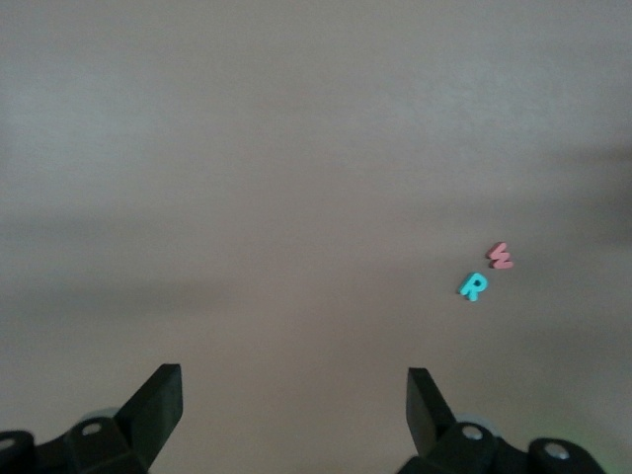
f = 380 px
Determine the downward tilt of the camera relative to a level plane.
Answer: About 78°
